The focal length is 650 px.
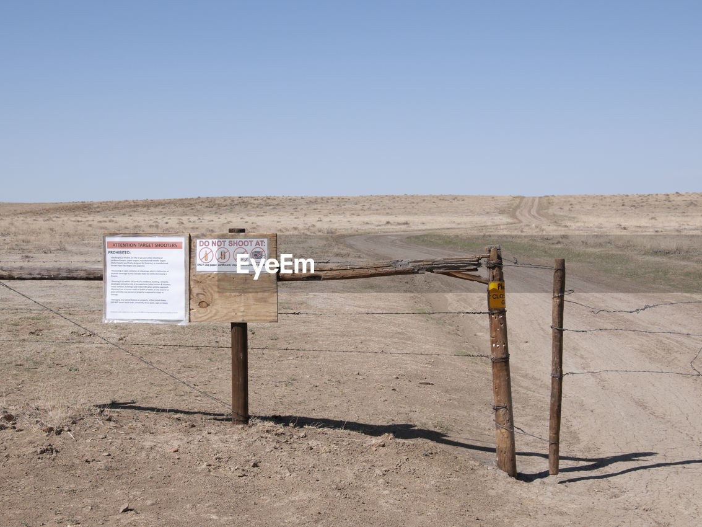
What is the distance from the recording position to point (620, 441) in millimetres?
6764

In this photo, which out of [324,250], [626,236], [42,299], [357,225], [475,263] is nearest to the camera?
[475,263]

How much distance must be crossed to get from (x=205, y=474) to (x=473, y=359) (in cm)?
609

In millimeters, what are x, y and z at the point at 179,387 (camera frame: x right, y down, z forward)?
(-2074, 1500, 7783)

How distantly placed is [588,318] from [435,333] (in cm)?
378

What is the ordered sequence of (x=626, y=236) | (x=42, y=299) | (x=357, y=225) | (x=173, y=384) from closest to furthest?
(x=173, y=384) < (x=42, y=299) < (x=626, y=236) < (x=357, y=225)

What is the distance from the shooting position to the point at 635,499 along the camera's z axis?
17.4ft

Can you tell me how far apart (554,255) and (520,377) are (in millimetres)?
19302

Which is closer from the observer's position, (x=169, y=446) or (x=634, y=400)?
(x=169, y=446)

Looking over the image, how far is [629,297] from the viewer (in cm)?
1607

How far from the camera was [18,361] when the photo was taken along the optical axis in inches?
338

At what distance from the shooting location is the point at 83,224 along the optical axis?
55457mm

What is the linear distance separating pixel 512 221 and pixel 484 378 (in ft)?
203

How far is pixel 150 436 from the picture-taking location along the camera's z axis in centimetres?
585

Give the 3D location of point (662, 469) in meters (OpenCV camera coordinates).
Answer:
(2.85, 1.88, 5.96)

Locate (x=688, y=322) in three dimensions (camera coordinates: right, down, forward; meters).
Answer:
(6.47, 1.14, 12.52)

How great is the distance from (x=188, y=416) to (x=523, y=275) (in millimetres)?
15588

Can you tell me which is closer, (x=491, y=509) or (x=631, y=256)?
(x=491, y=509)

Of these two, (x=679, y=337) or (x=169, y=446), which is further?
(x=679, y=337)

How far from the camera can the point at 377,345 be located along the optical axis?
10.6 meters

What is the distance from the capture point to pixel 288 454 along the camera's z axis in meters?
5.62

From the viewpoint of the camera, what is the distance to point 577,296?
15.9 meters

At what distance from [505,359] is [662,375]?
466 cm
